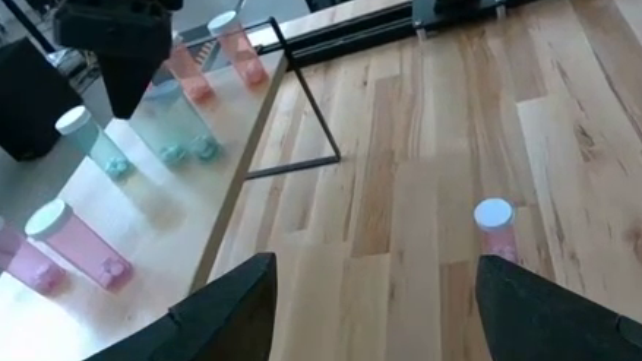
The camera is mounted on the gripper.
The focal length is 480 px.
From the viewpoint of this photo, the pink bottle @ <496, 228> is 33 centimetres away.
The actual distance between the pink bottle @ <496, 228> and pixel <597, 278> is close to 9 centimetres.
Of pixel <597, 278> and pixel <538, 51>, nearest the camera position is pixel <597, 278>.
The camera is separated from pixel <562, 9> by 59 centimetres.
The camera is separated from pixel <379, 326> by 38 centimetres.
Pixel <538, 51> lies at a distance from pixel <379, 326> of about 38 centimetres.
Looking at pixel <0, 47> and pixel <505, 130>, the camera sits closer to pixel <505, 130>.
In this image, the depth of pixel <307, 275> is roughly 45 centimetres.
